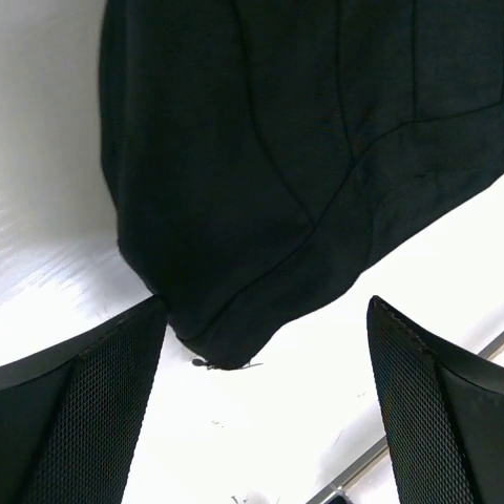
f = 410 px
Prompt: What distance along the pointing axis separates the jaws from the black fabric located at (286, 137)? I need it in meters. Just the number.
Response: 0.05

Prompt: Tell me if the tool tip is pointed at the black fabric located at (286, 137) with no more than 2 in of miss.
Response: Yes

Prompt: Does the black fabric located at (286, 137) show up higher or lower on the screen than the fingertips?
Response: Higher

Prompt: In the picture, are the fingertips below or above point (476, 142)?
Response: Below

